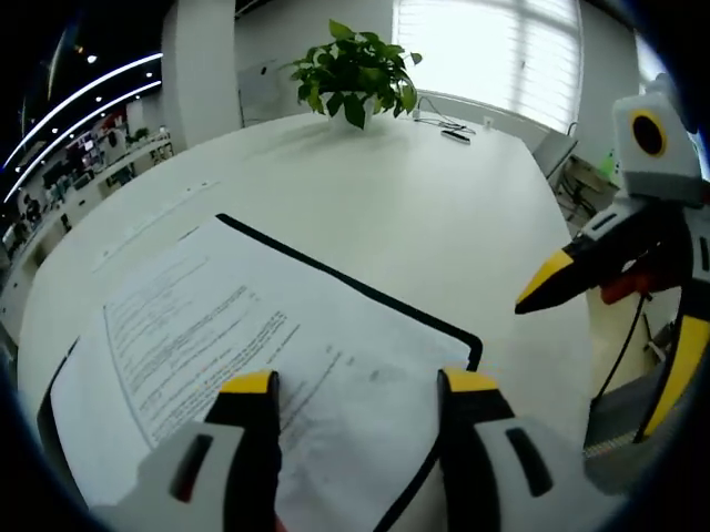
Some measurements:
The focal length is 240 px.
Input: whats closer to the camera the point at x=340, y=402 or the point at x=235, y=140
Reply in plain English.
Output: The point at x=340, y=402 is the nearer one.
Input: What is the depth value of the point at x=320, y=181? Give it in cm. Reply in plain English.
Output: I'd estimate 33 cm.
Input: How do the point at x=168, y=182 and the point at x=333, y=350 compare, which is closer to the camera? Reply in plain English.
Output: Looks like the point at x=333, y=350.
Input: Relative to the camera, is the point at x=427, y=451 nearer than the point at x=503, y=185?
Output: yes
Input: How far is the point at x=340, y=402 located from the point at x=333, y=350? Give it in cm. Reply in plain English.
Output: About 3 cm, straight-line.
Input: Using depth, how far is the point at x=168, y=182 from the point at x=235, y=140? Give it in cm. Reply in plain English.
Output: Looks like 34 cm.
